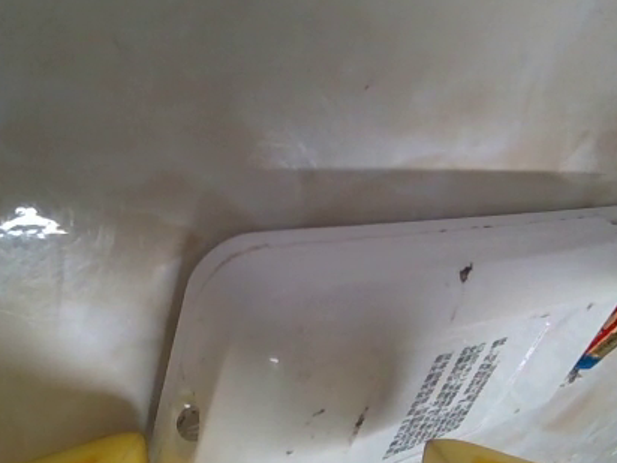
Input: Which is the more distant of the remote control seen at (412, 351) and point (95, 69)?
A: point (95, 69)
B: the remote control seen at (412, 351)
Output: B
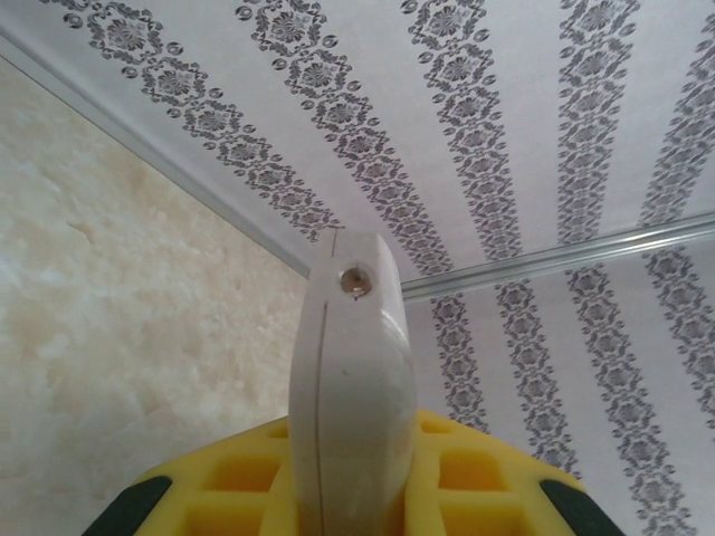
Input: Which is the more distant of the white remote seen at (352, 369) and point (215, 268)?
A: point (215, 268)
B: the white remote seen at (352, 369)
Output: A
